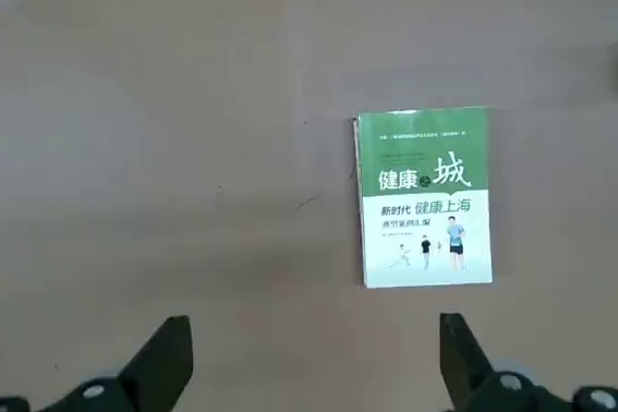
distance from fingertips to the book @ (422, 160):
43.3 centimetres.
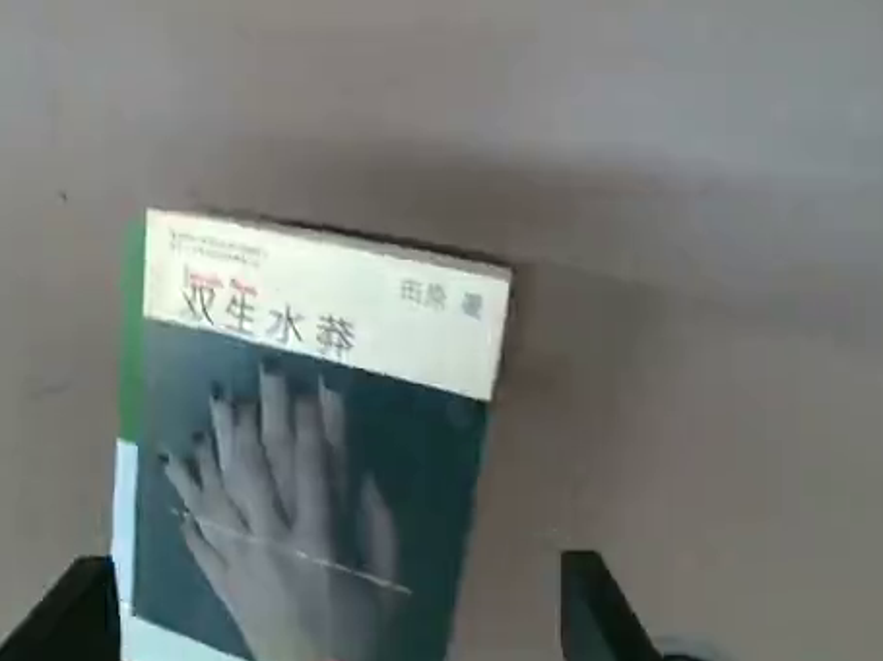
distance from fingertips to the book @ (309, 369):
17.1 centimetres.
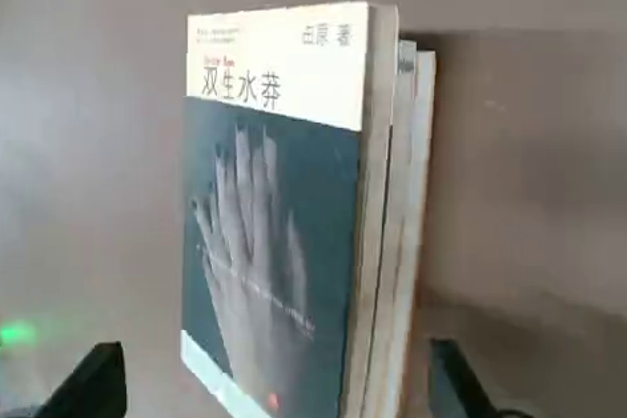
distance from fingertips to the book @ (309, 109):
10.6 centimetres.
